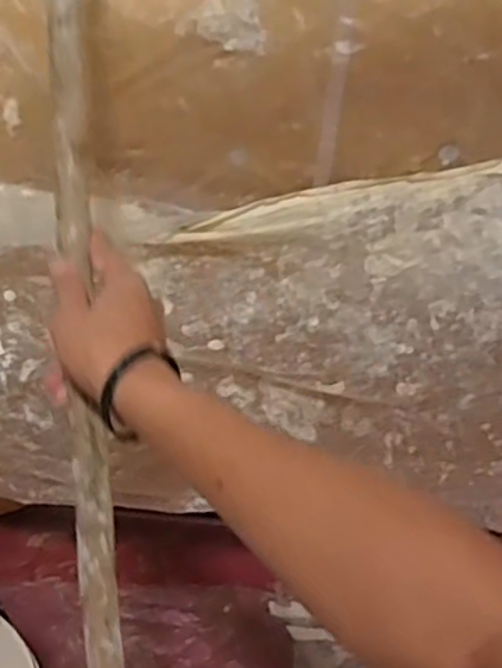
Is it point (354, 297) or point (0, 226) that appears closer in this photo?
point (0, 226)

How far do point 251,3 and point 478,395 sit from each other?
0.51 m

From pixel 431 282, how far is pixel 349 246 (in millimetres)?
104

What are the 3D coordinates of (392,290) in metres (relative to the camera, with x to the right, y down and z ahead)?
(0.153, -0.045, 0.895)

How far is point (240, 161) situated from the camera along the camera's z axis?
0.87 m

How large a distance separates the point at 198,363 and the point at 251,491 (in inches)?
20.27

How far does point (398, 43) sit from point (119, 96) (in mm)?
268

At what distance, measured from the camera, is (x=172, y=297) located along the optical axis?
881mm

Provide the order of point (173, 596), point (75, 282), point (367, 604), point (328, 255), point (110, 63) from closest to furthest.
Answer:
point (367, 604), point (75, 282), point (110, 63), point (328, 255), point (173, 596)

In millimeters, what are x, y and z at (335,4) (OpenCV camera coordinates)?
(74, -296, 769)

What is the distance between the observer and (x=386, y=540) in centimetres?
36.1

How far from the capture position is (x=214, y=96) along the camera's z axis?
2.693 feet

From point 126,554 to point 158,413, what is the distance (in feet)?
3.05

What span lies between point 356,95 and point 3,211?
1.213ft

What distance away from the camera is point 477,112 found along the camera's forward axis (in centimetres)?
83.8

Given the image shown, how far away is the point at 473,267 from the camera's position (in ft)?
2.88

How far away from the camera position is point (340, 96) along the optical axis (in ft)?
2.68

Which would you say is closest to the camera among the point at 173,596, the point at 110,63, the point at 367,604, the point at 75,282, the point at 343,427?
the point at 367,604

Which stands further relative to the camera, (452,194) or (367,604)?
(452,194)

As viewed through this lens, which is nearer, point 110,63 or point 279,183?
point 110,63

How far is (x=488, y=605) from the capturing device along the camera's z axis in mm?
333

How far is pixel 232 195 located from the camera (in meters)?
0.89

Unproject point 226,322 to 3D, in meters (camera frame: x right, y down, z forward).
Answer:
(-0.028, -0.011, 0.894)
